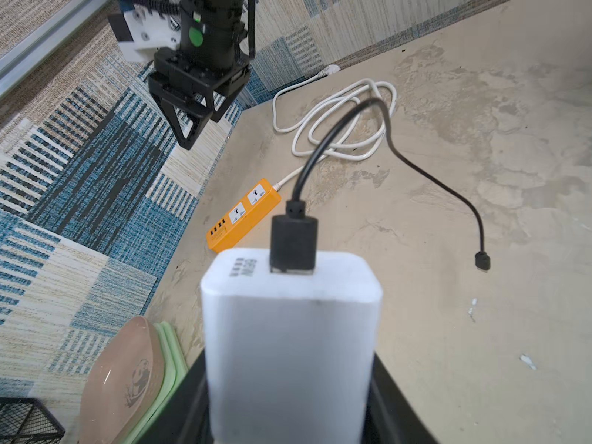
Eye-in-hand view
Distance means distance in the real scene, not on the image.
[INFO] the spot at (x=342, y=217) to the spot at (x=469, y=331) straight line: 7.5 inches
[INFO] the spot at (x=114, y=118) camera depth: 20.1 inches
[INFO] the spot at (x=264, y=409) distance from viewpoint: 2.5 inches
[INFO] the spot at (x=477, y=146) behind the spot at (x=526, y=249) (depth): 2.9 inches
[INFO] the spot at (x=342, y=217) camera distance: 14.6 inches
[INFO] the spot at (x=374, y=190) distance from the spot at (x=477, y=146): 5.2 inches
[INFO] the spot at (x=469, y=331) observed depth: 9.3 inches
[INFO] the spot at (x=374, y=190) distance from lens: 14.3 inches
